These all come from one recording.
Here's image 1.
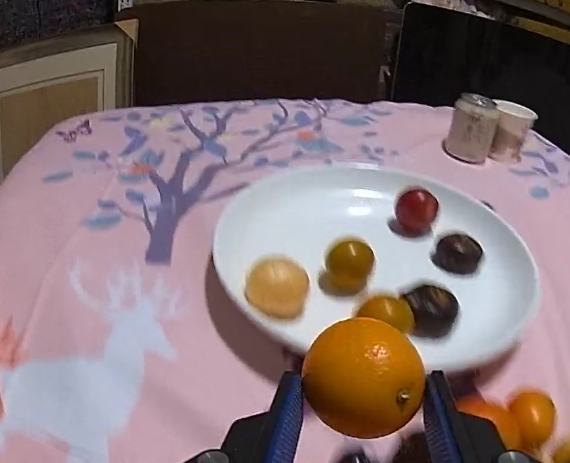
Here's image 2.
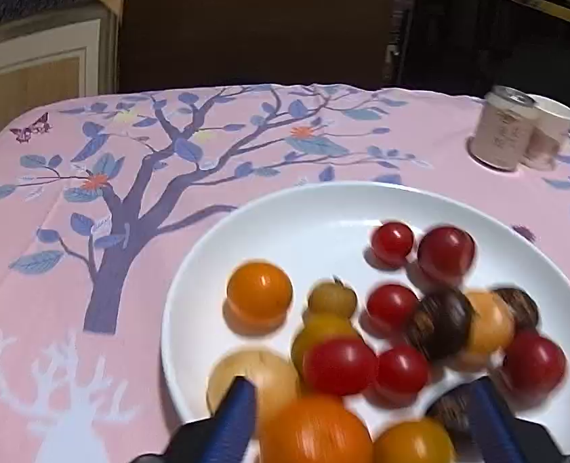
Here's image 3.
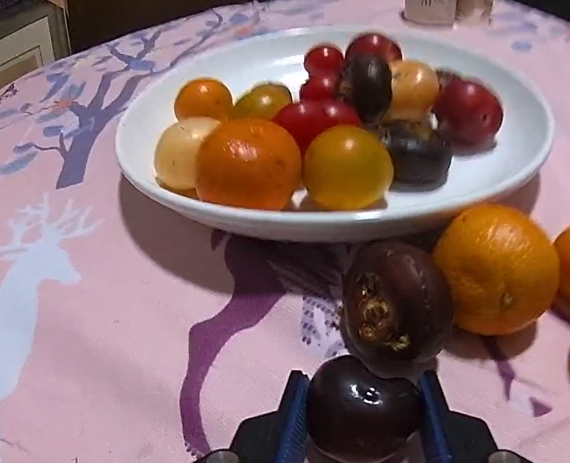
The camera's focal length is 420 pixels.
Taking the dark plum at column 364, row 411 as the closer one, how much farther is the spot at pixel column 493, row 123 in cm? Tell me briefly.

By about 10.4 cm.

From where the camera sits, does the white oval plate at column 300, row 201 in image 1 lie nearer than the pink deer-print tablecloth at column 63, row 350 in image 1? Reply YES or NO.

NO

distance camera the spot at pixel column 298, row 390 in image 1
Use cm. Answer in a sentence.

I'd estimate 11.1 cm.

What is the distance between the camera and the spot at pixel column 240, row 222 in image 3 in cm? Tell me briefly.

Approximately 15.2 cm.

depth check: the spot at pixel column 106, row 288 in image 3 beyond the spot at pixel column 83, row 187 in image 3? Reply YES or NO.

NO

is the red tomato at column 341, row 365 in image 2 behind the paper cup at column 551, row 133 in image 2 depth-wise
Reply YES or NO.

NO

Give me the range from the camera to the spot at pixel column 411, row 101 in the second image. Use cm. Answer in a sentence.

The spot at pixel column 411, row 101 in the second image sits about 57.1 cm away.

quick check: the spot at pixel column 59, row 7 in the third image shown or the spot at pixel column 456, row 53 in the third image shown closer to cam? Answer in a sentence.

It looks like the spot at pixel column 456, row 53 in the third image shown is nearer.

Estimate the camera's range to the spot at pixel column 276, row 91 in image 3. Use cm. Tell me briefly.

Close to 22.0 cm.

